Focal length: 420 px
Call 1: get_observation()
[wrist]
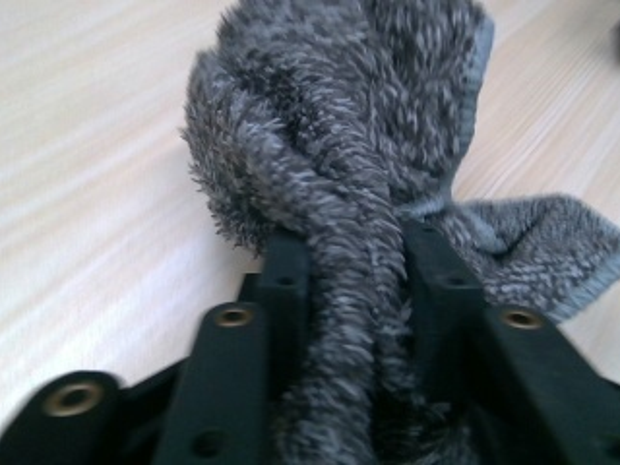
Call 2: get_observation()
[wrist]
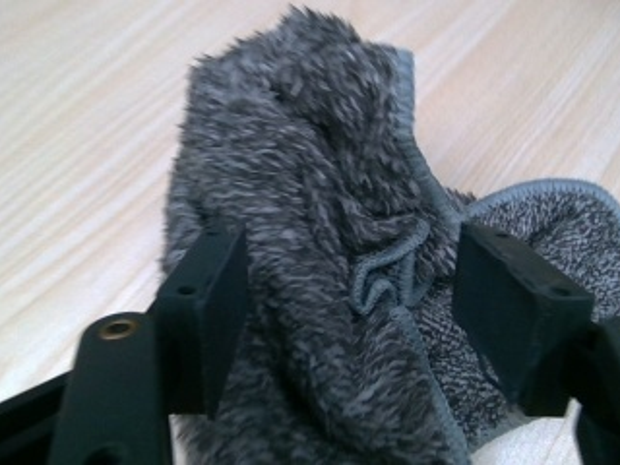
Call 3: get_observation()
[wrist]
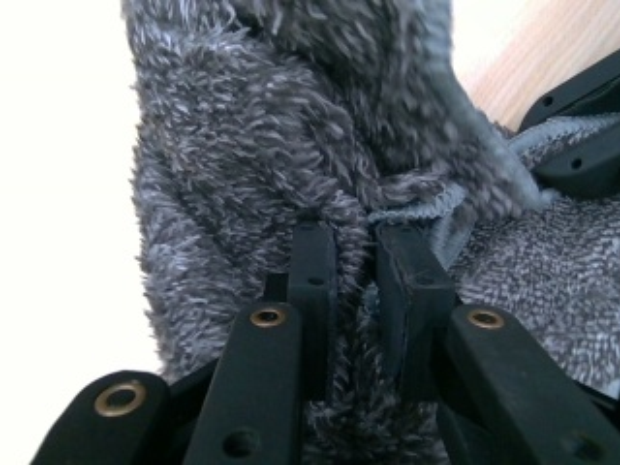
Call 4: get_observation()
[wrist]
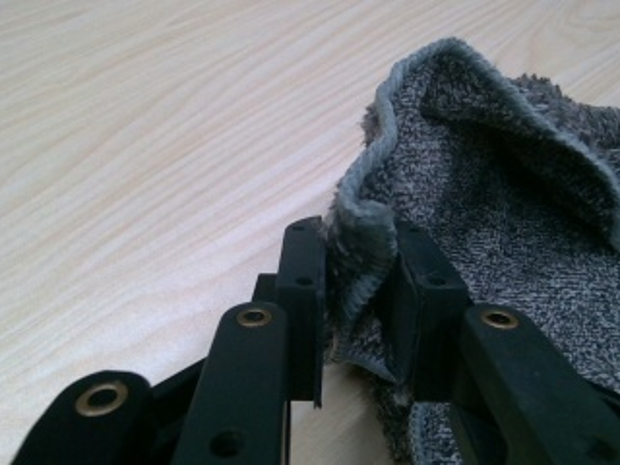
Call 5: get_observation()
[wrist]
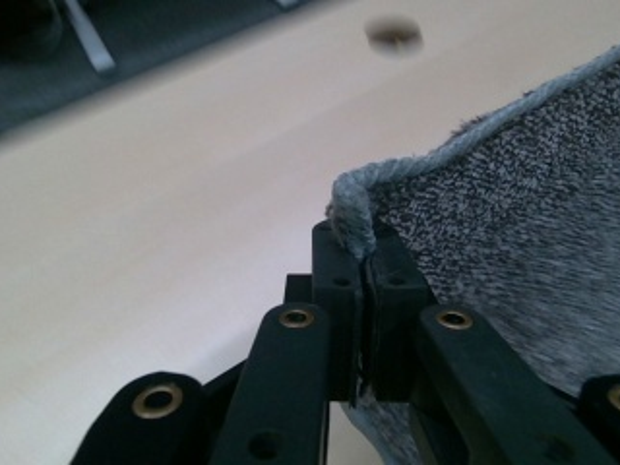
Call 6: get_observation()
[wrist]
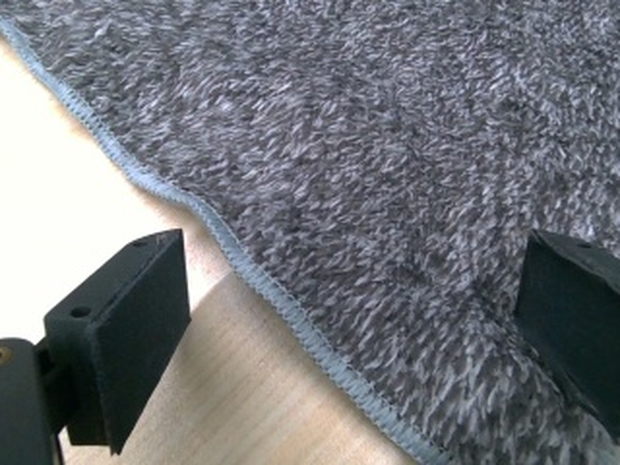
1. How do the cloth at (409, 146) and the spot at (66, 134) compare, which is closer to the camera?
The cloth at (409, 146) sits closer.
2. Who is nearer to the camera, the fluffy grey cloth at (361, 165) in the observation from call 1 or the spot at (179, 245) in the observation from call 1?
Should be the fluffy grey cloth at (361, 165) in the observation from call 1.
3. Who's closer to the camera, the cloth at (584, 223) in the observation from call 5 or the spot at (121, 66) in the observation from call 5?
The cloth at (584, 223) in the observation from call 5 is nearer the lens.
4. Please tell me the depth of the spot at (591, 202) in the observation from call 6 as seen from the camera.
4 inches.
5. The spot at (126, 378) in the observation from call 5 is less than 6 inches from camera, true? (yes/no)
no
